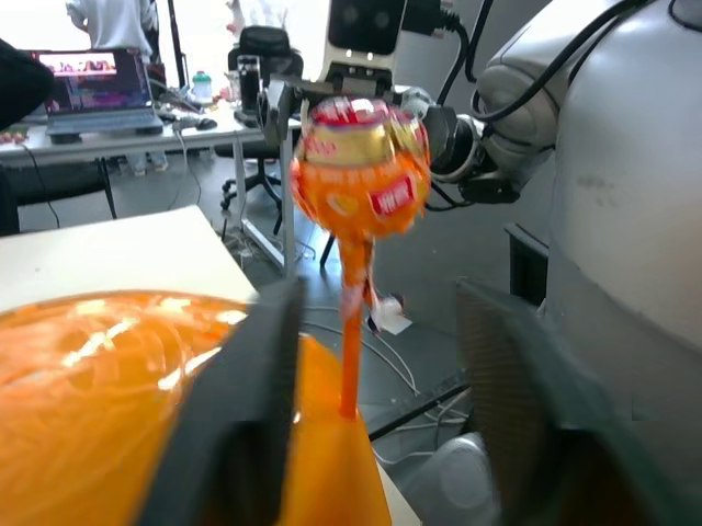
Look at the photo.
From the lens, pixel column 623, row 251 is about 10.7 inches away.
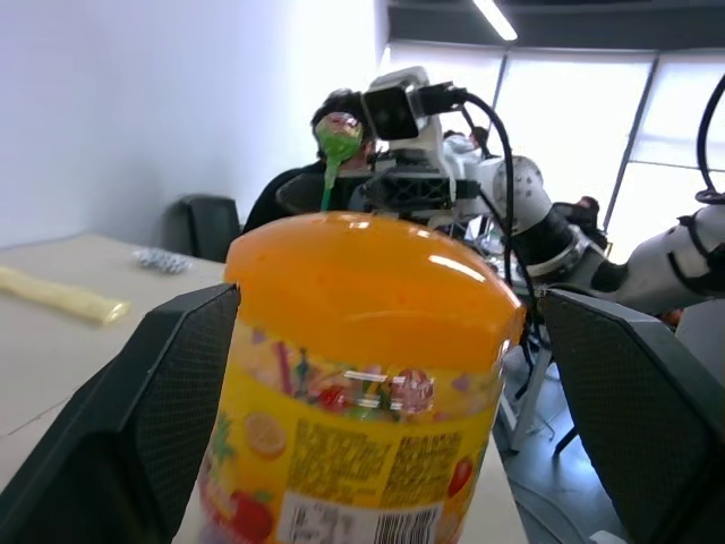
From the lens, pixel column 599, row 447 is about 3.1 inches away.
